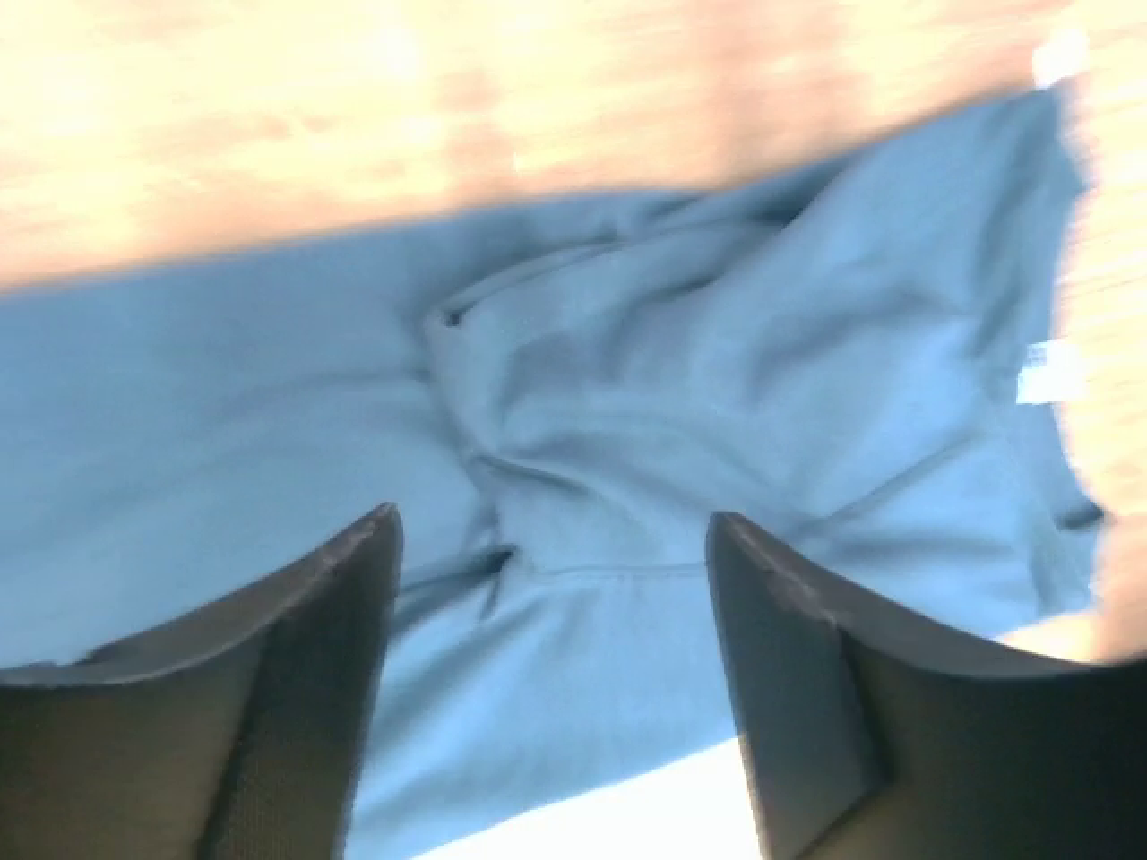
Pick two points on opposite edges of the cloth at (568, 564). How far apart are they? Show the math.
Physical size ≈ 23.9 cm
Opposite edges: (498, 209), (611, 782)
Size in pixels = √((611 - 498)² + (782 - 209)²) = 584 px
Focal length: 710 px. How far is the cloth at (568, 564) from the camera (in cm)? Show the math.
Distance = focal length × physical size / size in pixels = 710 × 23.9 / 584 = 29.1 cm
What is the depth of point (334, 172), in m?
0.24
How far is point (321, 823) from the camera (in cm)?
9.7
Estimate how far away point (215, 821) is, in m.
0.07
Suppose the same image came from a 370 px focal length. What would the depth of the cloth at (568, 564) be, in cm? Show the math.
Distance = focal length × physical size / size in pixels = 370 × 23.9 / 584 = 15.1 cm
